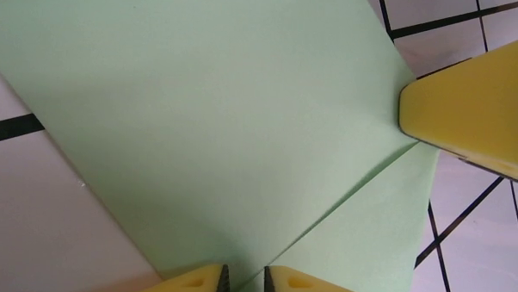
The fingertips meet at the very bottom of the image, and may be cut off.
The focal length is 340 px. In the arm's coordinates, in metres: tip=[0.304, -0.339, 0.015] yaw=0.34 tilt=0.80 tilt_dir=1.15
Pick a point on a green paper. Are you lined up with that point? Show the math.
Green paper: at (217, 86)
Going straight down, the gripper lands at: (231, 275)
Offset right in the image ~ -0.007 m
Offset up in the image ~ 0.055 m
Image right, in the arm's axes = (cos(yaw), sin(yaw)) = (cos(0.34), sin(0.34)) = (0.943, 0.333)
Image up, in the arm's axes = (-sin(yaw), cos(yaw)) = (-0.333, 0.943)
Move = offset right * image right + offset up * image up = -0.007 * (0.943, 0.333) + 0.055 * (-0.333, 0.943) = (-0.025, 0.050) m
Goal = tip + move = (0.304, -0.339) + (-0.025, 0.050) = (0.279, -0.289) m
Length of the move = sqrt((-0.025)**2 + 0.050**2) = 0.056 m
Lined up (within 0.02 m)? 0.056 >= 0.02, so no
